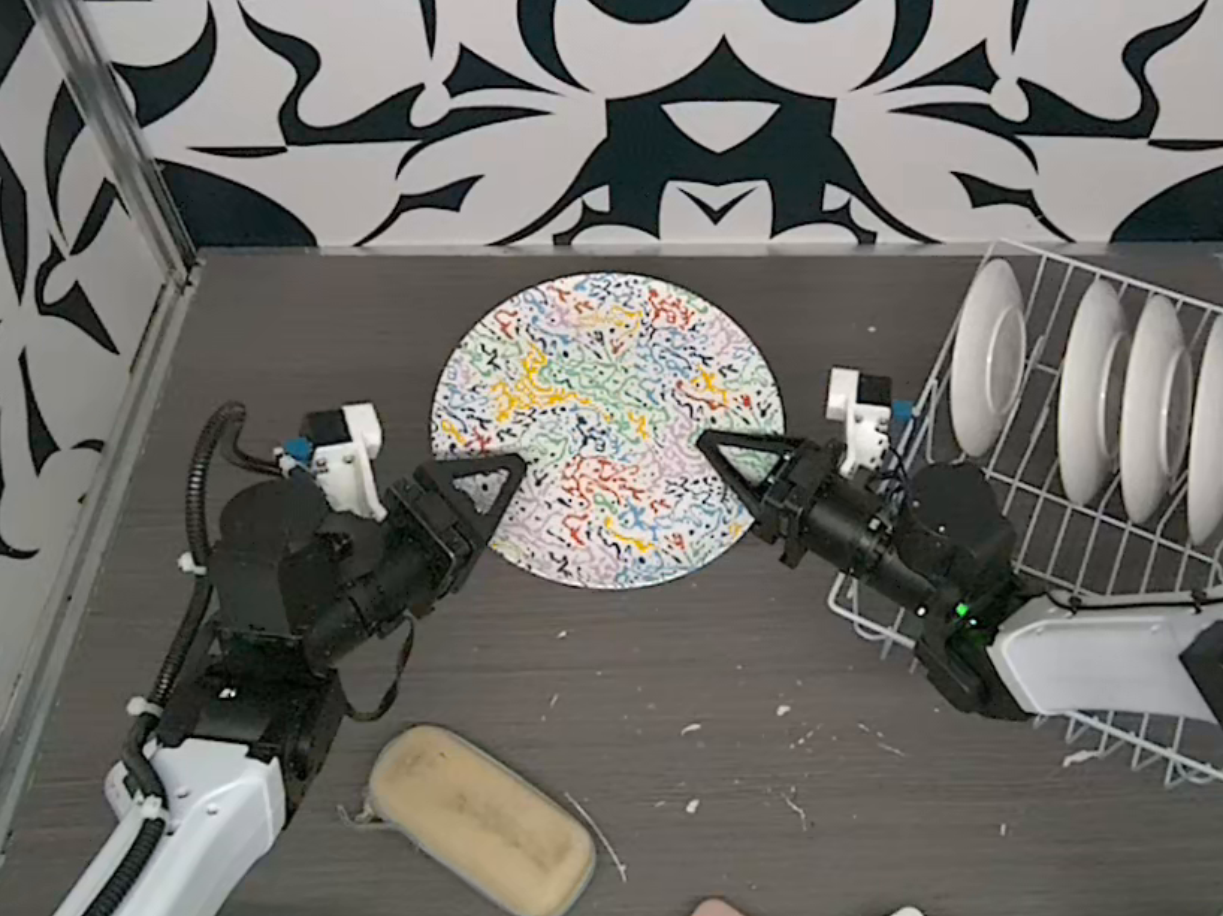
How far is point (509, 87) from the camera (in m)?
1.139
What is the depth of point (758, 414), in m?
0.844
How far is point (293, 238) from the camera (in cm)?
127.7
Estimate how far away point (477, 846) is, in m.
0.812
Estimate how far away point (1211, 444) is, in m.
0.922
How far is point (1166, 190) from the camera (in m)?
1.232
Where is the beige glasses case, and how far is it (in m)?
(483, 821), 0.817 m
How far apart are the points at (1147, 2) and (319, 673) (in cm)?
93.1
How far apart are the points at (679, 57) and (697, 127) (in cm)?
9.5
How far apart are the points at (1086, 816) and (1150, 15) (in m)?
0.721
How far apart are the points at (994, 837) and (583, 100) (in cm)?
76.4
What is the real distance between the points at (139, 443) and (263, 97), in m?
0.365
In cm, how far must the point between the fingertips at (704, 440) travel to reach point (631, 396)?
6.4
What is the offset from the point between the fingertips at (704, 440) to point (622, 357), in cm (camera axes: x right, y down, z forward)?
-6.2, -6.1, 2.6
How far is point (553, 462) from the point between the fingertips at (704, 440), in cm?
11.2
